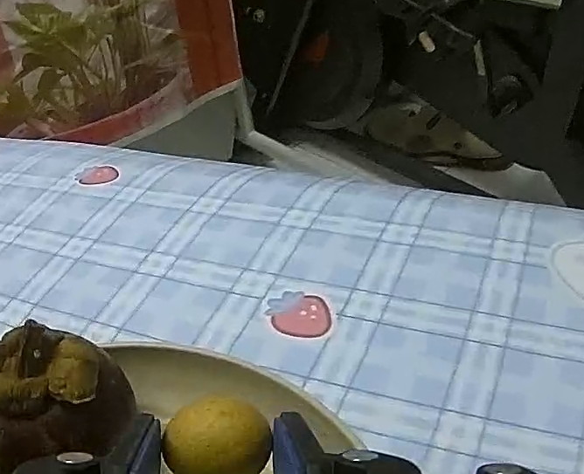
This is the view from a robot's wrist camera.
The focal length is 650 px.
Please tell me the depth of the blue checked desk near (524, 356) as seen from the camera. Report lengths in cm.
22.8 cm.
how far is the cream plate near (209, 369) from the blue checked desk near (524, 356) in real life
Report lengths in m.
0.115 m.
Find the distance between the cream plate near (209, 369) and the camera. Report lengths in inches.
8.2 in.
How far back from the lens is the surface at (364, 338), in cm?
24.6 cm.
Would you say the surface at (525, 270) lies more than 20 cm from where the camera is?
Yes.
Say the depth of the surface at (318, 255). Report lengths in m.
0.290 m.
